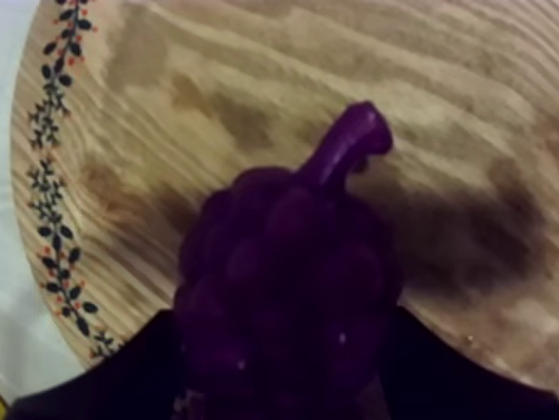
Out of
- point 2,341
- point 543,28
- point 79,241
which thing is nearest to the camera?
point 543,28

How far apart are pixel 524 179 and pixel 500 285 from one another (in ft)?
0.138

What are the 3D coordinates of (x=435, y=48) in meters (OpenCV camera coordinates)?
(0.058, -0.060, 0.145)

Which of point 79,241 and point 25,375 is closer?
point 79,241

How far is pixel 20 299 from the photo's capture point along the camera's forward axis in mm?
198

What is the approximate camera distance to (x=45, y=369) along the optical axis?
0.202m

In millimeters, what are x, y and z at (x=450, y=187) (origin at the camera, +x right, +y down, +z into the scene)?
(63, -9, 151)

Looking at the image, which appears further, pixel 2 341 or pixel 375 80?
pixel 2 341

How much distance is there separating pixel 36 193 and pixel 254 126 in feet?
0.366

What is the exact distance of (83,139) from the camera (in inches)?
6.91

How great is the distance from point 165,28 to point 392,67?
9.2 cm

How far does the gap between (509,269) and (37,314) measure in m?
0.224

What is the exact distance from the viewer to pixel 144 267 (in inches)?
6.95

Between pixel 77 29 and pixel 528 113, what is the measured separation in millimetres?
194

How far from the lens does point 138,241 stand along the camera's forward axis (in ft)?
0.577

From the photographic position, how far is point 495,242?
0.490 ft

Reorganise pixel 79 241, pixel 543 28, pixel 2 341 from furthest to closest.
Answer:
pixel 2 341 > pixel 79 241 > pixel 543 28

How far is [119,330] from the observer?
18.2 cm

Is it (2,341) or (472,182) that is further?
(2,341)

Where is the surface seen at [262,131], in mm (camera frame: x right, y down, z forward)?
(-6, -30, 162)

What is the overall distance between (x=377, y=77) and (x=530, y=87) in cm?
6.0

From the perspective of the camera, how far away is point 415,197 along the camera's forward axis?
0.154m

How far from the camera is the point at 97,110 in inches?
6.79
